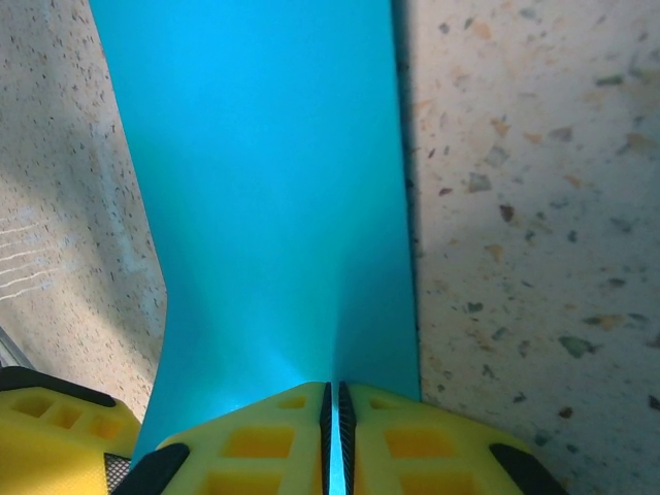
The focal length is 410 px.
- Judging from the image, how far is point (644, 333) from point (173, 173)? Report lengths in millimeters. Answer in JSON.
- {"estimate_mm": 105}
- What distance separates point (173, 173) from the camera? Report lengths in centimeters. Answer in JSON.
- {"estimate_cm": 11}
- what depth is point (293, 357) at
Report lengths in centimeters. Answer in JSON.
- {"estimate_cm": 10}
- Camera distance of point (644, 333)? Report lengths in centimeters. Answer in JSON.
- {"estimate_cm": 5}
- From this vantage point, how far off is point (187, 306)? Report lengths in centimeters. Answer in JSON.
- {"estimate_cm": 13}
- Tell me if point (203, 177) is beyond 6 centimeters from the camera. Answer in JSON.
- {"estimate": true}
